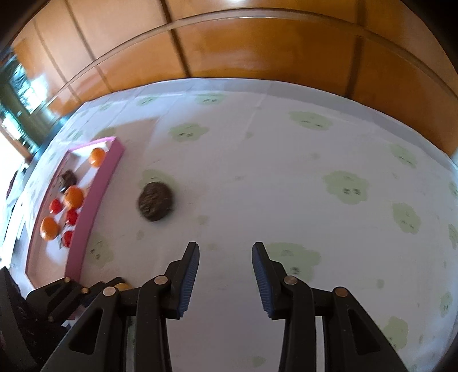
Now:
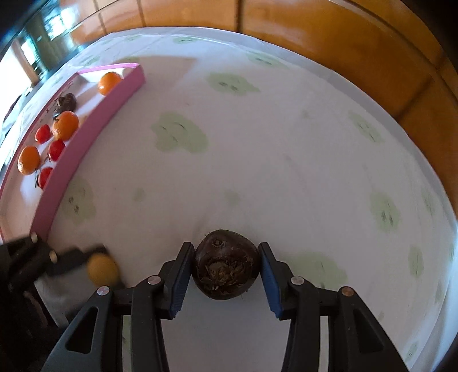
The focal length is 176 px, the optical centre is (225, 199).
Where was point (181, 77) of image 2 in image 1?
[149, 138]
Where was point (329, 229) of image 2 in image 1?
[287, 220]
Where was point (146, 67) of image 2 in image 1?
[122, 135]
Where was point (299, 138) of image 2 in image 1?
[246, 157]
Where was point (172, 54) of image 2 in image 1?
[139, 118]
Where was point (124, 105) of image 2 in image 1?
[114, 172]
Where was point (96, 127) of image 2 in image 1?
[98, 194]
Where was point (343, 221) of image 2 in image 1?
[299, 209]
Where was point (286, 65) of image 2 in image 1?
[229, 95]
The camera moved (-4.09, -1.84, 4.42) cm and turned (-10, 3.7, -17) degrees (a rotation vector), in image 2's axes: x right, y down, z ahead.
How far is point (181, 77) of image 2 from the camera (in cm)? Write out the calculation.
In image 1: (149, 138)
Lens distortion: too large to triangulate
Estimated depth ≈ 18.4 cm
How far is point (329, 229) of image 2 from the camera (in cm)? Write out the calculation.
In image 1: (287, 220)
Lens distortion: too large to triangulate
Estimated depth ≈ 12.8 cm
